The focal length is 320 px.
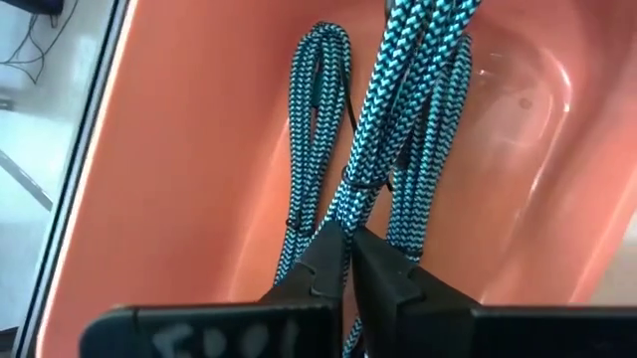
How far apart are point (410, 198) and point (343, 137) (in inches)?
1.67

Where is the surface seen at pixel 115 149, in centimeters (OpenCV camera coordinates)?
(-6.6, -1.0, 10.3)

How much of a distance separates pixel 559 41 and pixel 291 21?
10.2cm

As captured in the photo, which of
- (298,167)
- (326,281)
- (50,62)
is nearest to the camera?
(326,281)

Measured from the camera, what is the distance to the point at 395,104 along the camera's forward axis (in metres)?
0.097

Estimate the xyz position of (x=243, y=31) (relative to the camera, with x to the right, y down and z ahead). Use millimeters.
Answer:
(-30, -58, 123)

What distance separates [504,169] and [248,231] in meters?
0.116

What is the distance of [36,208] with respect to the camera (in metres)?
1.984

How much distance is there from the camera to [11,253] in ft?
6.868

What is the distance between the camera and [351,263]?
0.097m

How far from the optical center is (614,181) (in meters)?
0.093

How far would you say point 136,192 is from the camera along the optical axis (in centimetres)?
11.3

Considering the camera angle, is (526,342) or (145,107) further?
(145,107)

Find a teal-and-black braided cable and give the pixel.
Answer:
(399,129)

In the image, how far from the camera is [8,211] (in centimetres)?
213.7

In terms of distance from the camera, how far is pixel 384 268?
0.073 metres

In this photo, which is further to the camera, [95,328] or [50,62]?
[50,62]

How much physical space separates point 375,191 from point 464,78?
0.176ft
